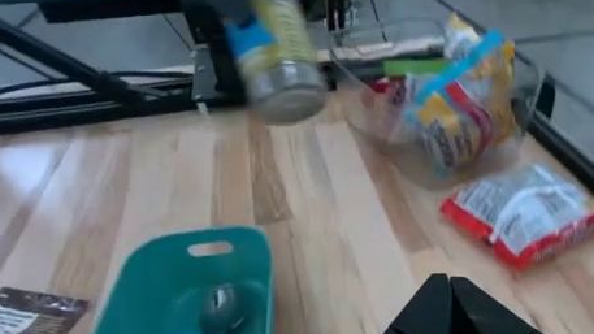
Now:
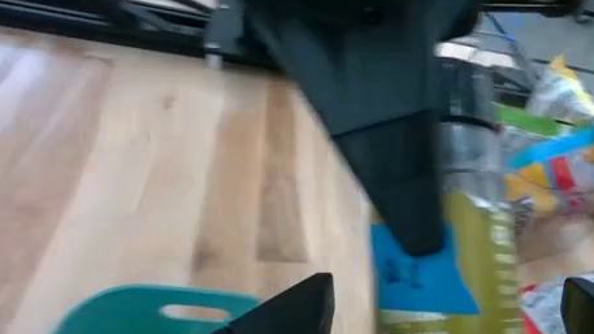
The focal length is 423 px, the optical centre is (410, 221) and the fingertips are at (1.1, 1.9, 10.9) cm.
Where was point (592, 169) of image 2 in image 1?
[479, 85]
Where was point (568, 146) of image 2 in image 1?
[455, 73]
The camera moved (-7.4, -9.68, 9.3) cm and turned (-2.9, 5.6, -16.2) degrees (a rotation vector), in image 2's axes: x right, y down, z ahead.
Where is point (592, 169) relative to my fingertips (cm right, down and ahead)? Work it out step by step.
Match in image 1: (479, 85)
Lens distortion: small
With the camera's turn undone = (479, 85) rotated by (2.9, -5.6, 16.2) degrees = (476, 83)
Disparity in x = 476 - 592 = -116 px
Pixels from centre = 476 - 410 = 66 px
Depth = (focal length × move right - pixels from centre × move ahead) / disparity = (423 × (-7.4) - 66 × 9.3) / (-116) = (-3130.2 - 613.8) / (-116) = -3744 / (-116) = 32.3 cm
Right of the camera = (x - centre x) × depth / focal length = (592 - 410) × 32.3 / 423 = 13.9 cm
Down from the camera = (y - centre y) × depth / focal length = (169 - 221) × 32.3 / 423 = -4.0 cm
Offset = (right, down, depth) - fingertips = (13.9, -4.0, 32.3) - (1.1, 1.9, 10.9) = (12.8, -5.9, 21.4) cm
If I closed now, would that point be between the fingertips? no
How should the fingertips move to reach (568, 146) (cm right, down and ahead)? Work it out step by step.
Match in image 1: (455, 73)
Lens distortion: small
With the camera's turn undone = (455, 73) rotated by (2.9, -5.6, 16.2) degrees = (457, 63)
Disparity in x = 457 - 568 = -111 px
Pixels from centre = 457 - 410 = 47 px
Depth = (focal length × move right - pixels from centre × move ahead) / disparity = (423 × (-7.4) - 47 × 9.3) / (-111) = (-3130.2 - 437.1) / (-111) = -3567.3 / (-111) = 32.1 cm
Right of the camera = (x - centre x) × depth / focal length = (568 - 410) × 32.1 / 423 = 12.0 cm
Down from the camera = (y - centre y) × depth / focal length = (146 - 221) × 32.1 / 423 = -5.7 cm
Offset = (right, down, depth) - fingertips = (12.0, -5.7, 32.1) - (1.1, 1.9, 10.9) = (10.9, -7.6, 21.2) cm
If I closed now, would that point be between the fingertips? no
